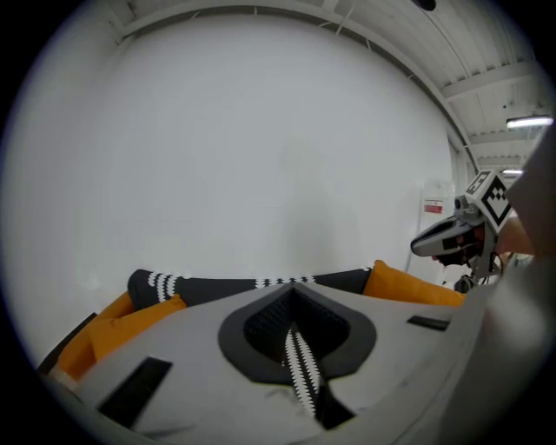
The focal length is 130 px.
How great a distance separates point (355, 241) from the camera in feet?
2.336

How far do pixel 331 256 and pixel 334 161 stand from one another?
0.517 meters

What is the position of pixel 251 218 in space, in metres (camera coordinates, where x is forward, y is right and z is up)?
(0.588, -0.150, 0.000)

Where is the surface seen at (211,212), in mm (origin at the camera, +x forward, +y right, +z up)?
(550, -331, 27)

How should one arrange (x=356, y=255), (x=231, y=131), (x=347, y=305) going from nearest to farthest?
(x=347, y=305) → (x=231, y=131) → (x=356, y=255)

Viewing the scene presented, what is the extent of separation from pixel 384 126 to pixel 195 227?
1313 millimetres

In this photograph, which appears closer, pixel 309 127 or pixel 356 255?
pixel 309 127

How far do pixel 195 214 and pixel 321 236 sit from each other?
627 millimetres

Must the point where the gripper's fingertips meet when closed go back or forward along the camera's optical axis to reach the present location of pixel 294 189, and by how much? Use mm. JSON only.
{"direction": "forward", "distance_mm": 498}

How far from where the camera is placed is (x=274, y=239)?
62.1 cm

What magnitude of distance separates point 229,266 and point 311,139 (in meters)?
0.750

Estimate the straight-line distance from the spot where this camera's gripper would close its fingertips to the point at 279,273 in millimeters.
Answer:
584

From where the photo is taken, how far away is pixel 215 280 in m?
0.575

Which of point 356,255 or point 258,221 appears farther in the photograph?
point 356,255

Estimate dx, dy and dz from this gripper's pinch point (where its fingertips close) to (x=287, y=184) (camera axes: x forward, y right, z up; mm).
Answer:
(489, 5, 211)

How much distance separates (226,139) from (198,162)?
16.6cm

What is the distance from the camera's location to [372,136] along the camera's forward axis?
25.78 inches

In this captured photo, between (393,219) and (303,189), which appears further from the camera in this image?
(393,219)

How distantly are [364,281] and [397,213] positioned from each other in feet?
1.742

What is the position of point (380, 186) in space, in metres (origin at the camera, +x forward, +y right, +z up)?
(0.706, 0.608, 0.202)

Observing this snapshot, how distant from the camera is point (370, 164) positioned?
67.4 cm

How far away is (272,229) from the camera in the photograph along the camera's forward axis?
2.009 feet

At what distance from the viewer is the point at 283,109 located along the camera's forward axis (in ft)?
1.791

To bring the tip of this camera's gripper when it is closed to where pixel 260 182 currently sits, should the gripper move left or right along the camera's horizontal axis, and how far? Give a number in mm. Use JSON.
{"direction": "left", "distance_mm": 117}

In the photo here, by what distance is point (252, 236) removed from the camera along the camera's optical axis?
59.9 cm

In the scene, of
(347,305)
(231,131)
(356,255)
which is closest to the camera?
(347,305)

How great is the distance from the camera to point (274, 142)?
0.562 m
